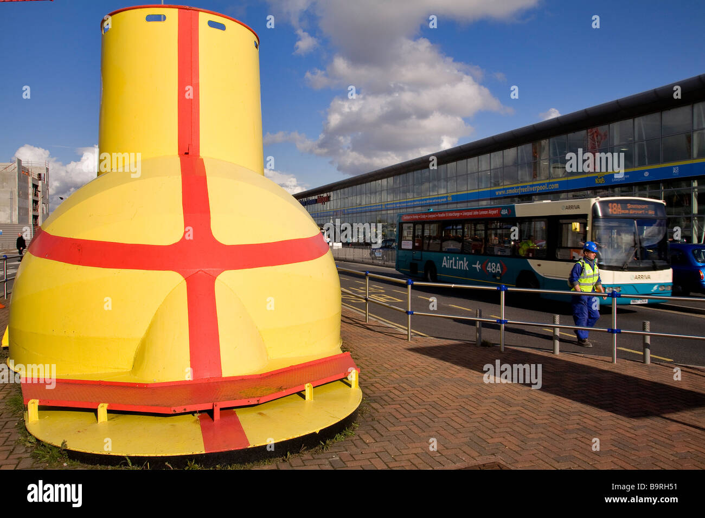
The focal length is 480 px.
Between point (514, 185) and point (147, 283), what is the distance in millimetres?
32713

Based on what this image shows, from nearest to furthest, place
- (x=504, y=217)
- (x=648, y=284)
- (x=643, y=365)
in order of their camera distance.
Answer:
(x=643, y=365) < (x=648, y=284) < (x=504, y=217)

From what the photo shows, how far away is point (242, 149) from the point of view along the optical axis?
704 cm

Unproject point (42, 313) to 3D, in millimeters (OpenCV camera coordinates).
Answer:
(-3311, 582, 5148)

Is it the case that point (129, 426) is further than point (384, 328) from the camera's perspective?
No

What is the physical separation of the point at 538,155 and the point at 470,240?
16.3 meters

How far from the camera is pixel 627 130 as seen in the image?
84.8 feet

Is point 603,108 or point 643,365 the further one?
point 603,108

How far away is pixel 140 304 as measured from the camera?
4.87 m

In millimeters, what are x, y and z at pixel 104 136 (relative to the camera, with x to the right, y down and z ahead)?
(-3482, -1720, 6777)

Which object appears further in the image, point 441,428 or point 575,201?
point 575,201

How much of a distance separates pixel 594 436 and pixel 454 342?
466 centimetres

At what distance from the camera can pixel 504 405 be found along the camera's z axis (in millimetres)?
5867

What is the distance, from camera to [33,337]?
205 inches

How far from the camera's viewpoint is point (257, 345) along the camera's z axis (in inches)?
203

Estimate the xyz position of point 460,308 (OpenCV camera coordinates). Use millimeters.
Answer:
(3334, 1529, 14852)

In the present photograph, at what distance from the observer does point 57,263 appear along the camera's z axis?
17.1 feet

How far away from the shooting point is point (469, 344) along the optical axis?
369 inches

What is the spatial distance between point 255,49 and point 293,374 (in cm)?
513

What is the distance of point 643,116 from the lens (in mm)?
25078

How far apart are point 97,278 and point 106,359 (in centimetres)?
83

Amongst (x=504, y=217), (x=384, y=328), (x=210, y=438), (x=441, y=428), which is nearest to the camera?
(x=210, y=438)

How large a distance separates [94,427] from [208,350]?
1151 mm
